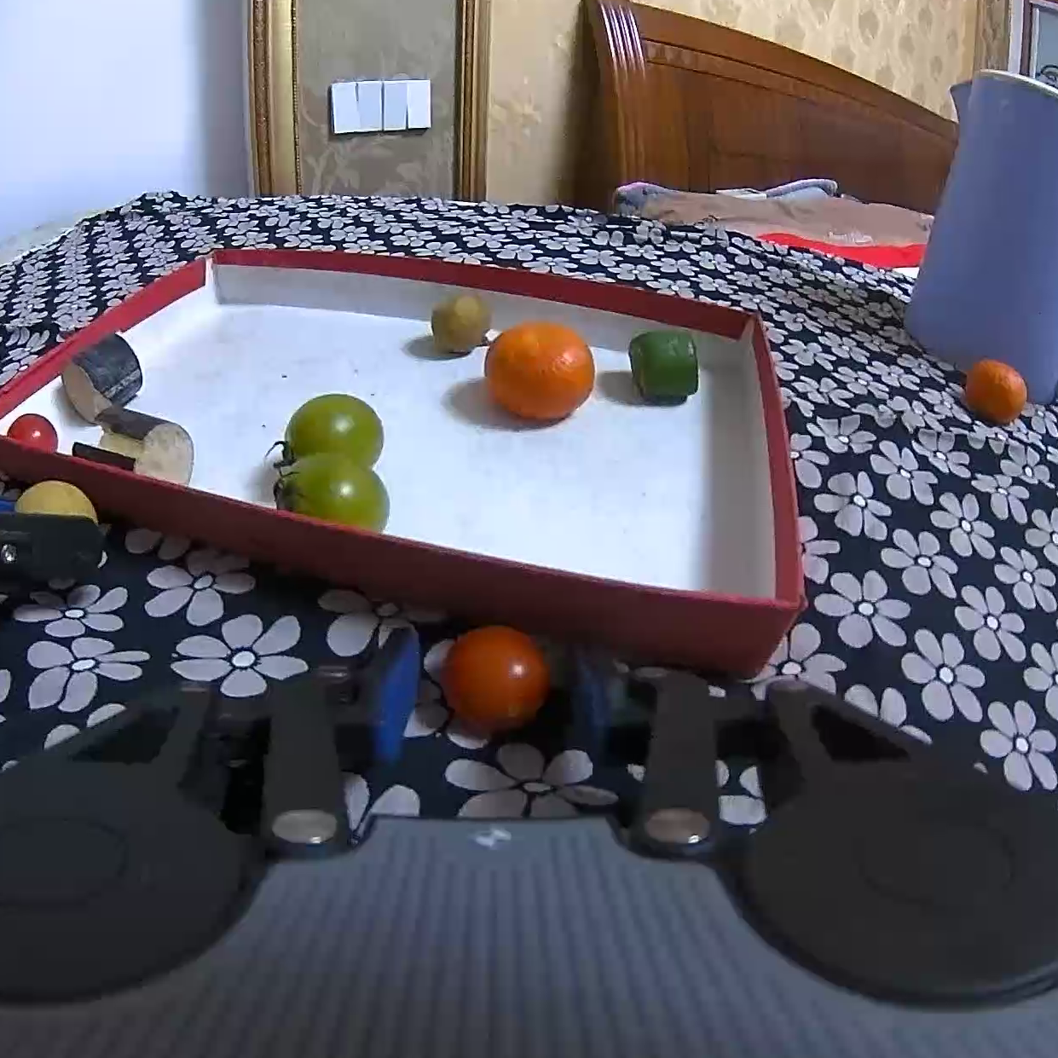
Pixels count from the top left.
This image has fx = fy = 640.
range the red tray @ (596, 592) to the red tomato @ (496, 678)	32 mm
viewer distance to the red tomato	145 mm
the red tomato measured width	27 mm
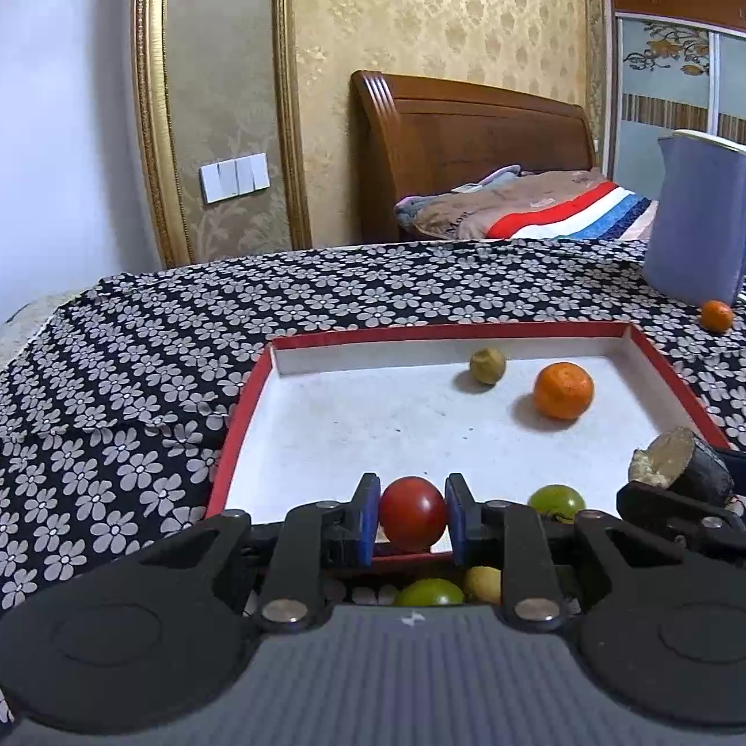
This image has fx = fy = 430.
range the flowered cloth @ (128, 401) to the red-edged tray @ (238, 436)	169 mm
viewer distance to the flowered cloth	335 mm
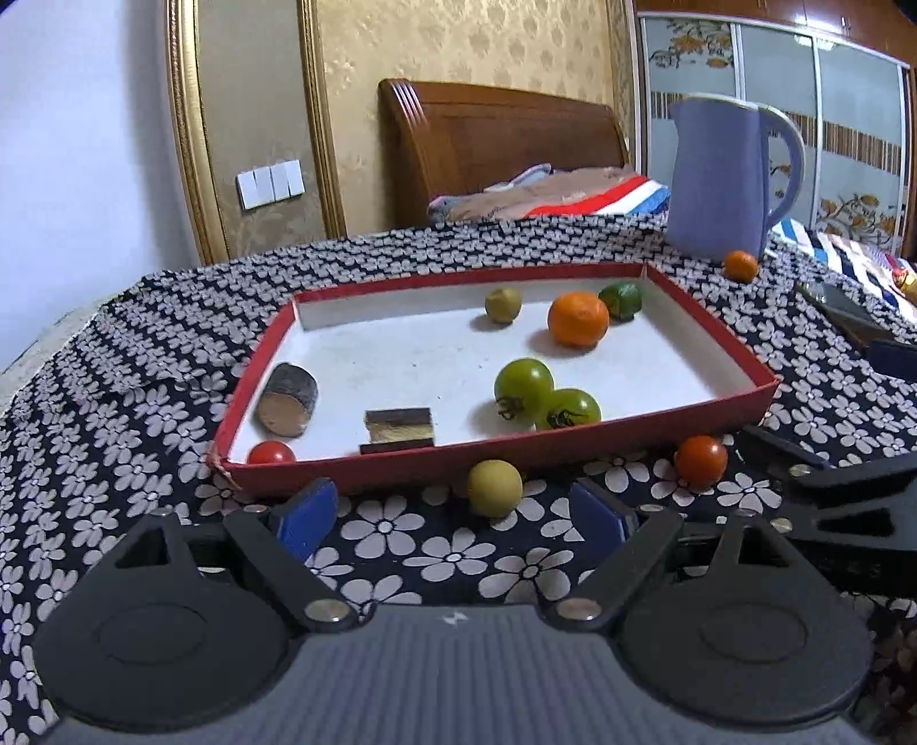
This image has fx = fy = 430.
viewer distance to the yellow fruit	183 mm
